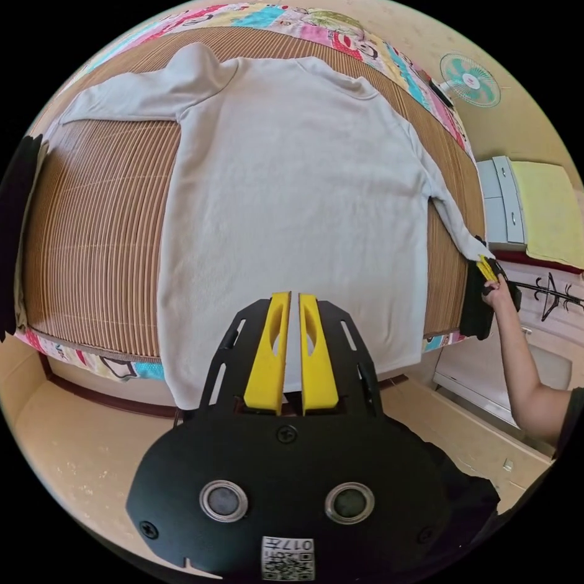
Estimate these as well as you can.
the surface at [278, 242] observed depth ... 24.2 cm
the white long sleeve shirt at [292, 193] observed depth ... 24.1 cm
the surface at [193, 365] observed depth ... 21.3 cm
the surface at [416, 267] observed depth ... 33.9 cm
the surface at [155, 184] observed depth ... 17.9 cm
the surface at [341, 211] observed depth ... 26.8 cm
